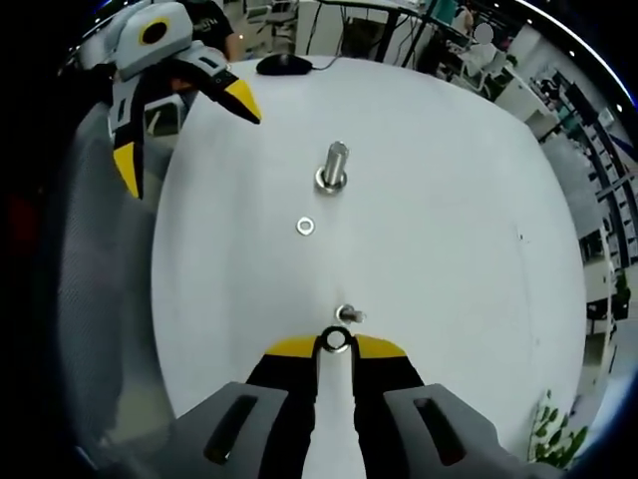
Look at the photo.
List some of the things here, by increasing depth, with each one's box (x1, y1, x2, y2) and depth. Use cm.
1. small metal bolt: [335, 304, 366, 323], 19.0 cm
2. large metal bolt: [315, 142, 349, 194], 21.5 cm

